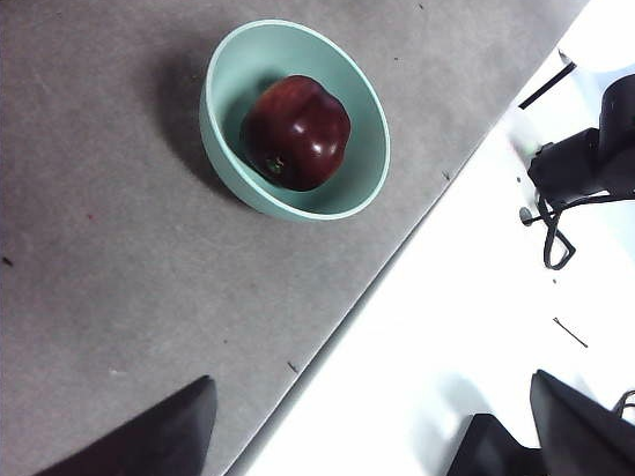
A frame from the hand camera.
Operator: Which would you need a smaller bag to carry, the bowl near x=369, y=146 or the plum?
Robot: The plum.
Operator: Would placing the plum require more free space than placing the bowl near x=369, y=146?
Robot: No.
